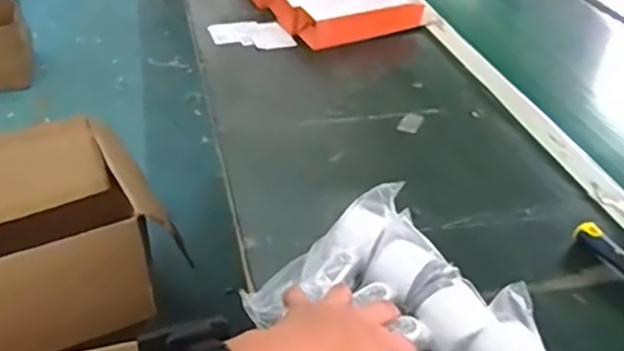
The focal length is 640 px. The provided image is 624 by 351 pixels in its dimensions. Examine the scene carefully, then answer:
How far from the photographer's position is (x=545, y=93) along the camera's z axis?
2023 mm

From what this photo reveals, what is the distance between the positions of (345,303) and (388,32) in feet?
2.204

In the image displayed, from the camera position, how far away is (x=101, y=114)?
2269 mm

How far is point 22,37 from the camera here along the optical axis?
2.367m

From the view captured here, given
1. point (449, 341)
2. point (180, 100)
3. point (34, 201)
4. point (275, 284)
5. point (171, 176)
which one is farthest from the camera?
point (180, 100)

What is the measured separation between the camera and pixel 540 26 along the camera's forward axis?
2031mm

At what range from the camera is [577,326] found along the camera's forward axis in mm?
602

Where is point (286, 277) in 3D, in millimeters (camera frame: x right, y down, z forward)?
(-27, 99, 617)

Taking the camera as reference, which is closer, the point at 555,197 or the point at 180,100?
the point at 555,197

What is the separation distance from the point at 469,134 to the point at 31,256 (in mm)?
775

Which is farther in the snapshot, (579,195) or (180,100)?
(180,100)

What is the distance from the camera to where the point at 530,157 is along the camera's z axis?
814 mm

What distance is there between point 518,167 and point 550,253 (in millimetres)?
143

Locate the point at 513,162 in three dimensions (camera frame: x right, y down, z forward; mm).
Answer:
(240, -15, 803)

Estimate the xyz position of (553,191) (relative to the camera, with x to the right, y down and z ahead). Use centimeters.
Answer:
(27.1, 1.8, 75.9)

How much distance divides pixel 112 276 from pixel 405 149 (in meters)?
0.625

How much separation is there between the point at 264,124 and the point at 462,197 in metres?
0.274

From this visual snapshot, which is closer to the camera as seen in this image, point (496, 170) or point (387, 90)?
point (496, 170)

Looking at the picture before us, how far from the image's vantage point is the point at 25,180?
1406mm

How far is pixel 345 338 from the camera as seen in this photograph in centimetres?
48.6

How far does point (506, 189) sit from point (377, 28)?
43.0 cm

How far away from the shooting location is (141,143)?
215.0cm

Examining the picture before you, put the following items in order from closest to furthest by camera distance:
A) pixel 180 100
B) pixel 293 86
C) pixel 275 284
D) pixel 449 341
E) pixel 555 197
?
1. pixel 449 341
2. pixel 275 284
3. pixel 555 197
4. pixel 293 86
5. pixel 180 100
